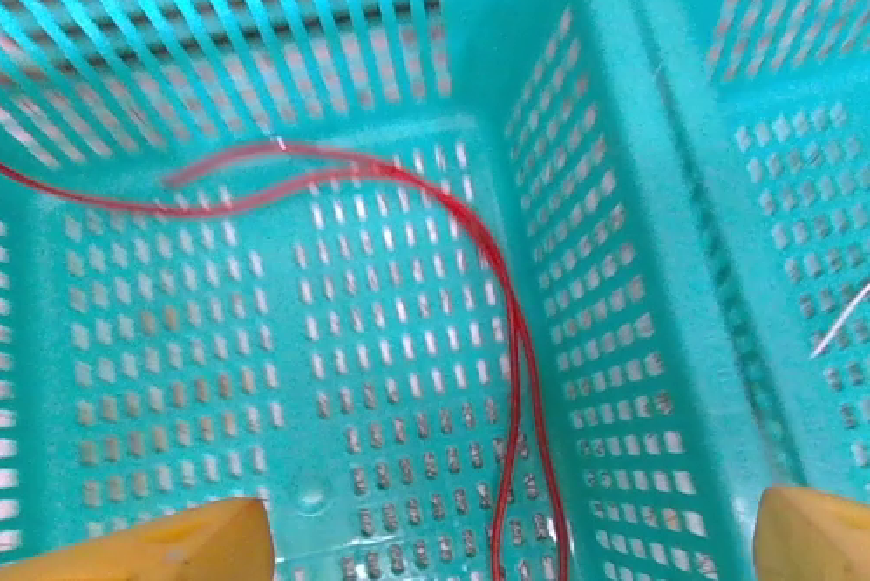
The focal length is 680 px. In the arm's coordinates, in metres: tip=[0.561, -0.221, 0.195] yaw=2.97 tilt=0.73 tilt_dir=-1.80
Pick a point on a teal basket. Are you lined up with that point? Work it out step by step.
Teal basket: pixel (297, 355)
Going straight down, the gripper lands at: (490, 491)
Gap right in the image ≈ -0.076 m
Gap up in the image ≈ 0.052 m
Image right, in the arm's axes = (cos(yaw), sin(yaw)) = (cos(2.97), sin(2.97)) = (-0.985, 0.171)
Image up, in the arm's axes = (-sin(yaw), cos(yaw)) = (-0.171, -0.985)
Move = gap right * image right + gap up * image up = -0.076 * (-0.985, 0.171) + 0.052 * (-0.171, -0.985) = (0.066, -0.064) m
Target = tip + move = (0.561, -0.221) + (0.066, -0.064) = (0.627, -0.285) m
Length of the move = sqrt(0.066^2 + (-0.064)^2) = 0.092 m
Lined up (within 0.02 m)? 0.092 >= 0.02, so no
